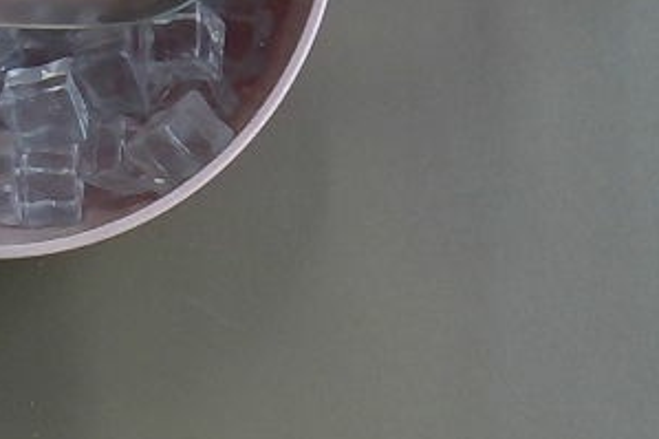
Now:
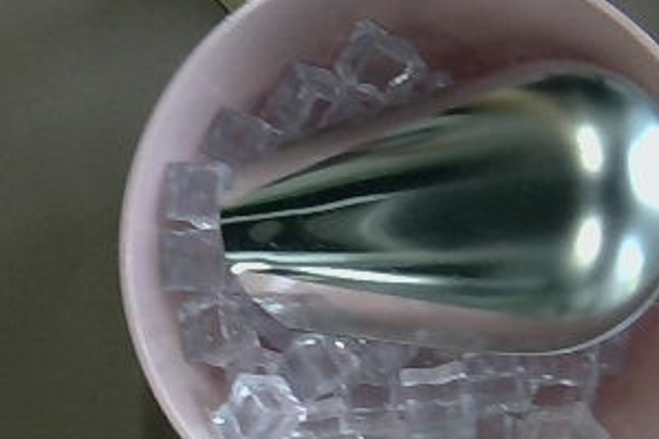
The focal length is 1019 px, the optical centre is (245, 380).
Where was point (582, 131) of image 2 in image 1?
out of view
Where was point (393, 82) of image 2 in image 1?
out of view
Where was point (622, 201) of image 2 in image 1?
out of view
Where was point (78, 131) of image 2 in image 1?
out of view
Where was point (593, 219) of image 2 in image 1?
out of view
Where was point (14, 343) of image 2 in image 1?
out of view
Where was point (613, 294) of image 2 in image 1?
out of view
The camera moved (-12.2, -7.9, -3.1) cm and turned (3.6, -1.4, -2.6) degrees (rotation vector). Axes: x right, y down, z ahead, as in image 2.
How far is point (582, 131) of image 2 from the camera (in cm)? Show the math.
In image 1: out of view, so can't triangulate
Depth by eye ~ 31.4 cm
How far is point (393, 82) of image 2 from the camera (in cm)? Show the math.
In image 1: out of view, so can't triangulate
Depth by eye ~ 37.2 cm
